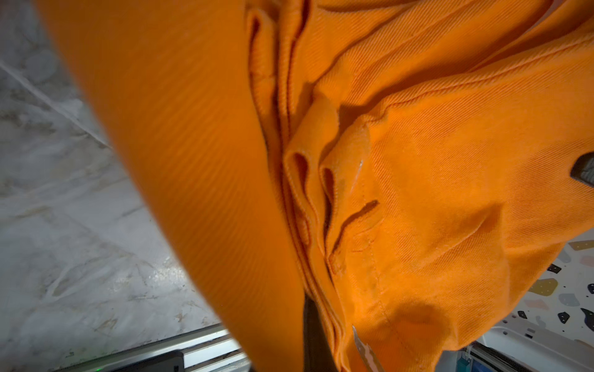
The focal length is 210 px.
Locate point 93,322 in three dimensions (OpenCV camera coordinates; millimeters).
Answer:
(-240, 149, 247)

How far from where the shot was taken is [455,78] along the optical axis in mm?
107

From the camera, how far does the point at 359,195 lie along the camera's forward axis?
0.112 metres

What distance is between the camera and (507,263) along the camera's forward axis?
0.144 metres

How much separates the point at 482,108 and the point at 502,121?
17 mm

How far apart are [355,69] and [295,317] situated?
4.04 inches

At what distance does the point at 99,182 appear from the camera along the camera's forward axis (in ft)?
0.777

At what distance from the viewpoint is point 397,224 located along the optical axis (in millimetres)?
127

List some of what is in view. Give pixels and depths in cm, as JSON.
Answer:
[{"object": "orange pants", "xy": [418, 192], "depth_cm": 12.8}]

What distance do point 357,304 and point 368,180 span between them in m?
0.073

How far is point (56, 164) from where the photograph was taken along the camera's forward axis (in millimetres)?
220

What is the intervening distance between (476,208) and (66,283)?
15.63 inches

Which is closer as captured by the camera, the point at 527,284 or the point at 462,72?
the point at 462,72

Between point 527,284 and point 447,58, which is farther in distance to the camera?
point 527,284

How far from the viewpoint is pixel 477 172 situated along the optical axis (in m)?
0.129

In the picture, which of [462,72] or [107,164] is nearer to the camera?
[462,72]

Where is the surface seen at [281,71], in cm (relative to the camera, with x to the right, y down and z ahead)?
(-0.5, -4.2, 7.9)

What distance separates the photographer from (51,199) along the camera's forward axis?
0.221 metres
